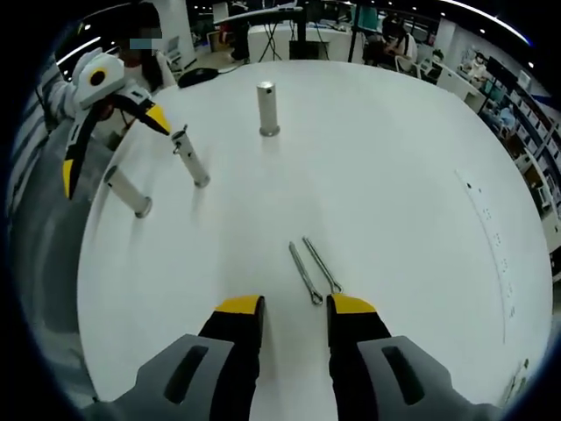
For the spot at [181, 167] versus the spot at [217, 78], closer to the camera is the spot at [181, 167].
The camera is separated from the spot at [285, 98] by 0.260 meters.
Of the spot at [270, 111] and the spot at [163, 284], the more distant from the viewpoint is the spot at [270, 111].
